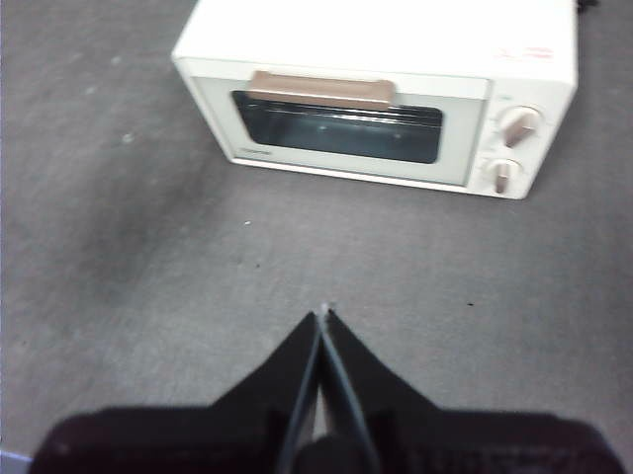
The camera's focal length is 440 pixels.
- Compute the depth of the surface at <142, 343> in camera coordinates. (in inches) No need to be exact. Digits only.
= 20
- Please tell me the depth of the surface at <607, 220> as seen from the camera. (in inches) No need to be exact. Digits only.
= 20
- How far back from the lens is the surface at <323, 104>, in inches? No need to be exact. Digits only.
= 16
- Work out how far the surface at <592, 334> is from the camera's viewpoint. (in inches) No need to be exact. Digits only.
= 18
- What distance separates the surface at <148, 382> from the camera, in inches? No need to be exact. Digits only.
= 19
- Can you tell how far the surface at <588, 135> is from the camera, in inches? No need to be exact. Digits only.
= 23
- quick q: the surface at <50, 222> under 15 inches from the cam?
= no
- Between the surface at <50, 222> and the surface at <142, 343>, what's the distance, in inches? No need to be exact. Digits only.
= 9
